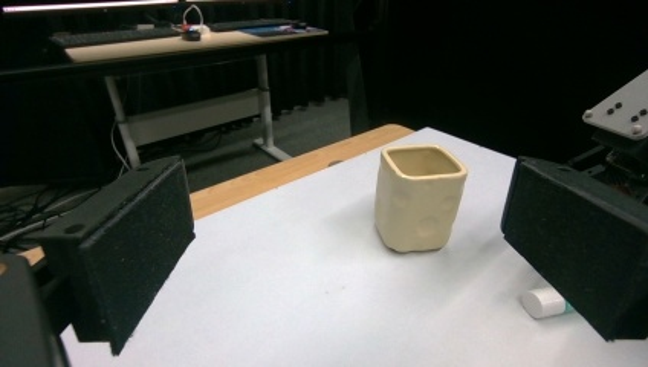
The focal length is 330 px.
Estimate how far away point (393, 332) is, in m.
0.312
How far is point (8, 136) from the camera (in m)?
1.508
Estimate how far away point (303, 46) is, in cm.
135.5
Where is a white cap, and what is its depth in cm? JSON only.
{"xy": [543, 302], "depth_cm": 31.6}
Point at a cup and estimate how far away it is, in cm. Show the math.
Location: (414, 217)
Edge pixels: (421, 146), (421, 250)
Size in pixels = 250 - 146 = 104 px
Physical size ≈ 12.7 cm
Depth = focal length · physical size / size in pixels = 330 · 12.7 / 104 = 40.3 cm
